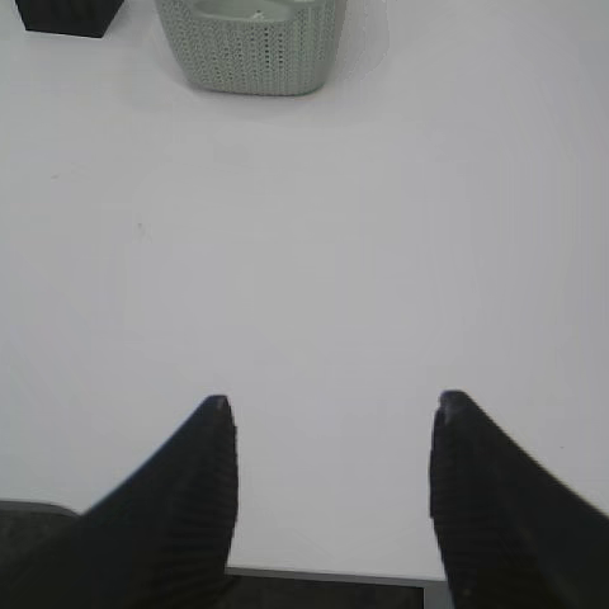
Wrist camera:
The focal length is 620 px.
Q1. Camera frame question: should the TCP go up or down to point at the pen holder located at (256, 47)? Answer in JSON.
A1. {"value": "up"}

Q2. Looking at the image, how far left or right of the fingertips is the pen holder located at (256, 47) (millimeters)? Roughly is fine. Answer in JSON. Positive means right.
A2. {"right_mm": -49}

Q3. How much reach is still needed along the approach axis to get level with the pen holder located at (256, 47) (millimeters)? Roughly is fine. Answer in JSON.
A3. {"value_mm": 416}

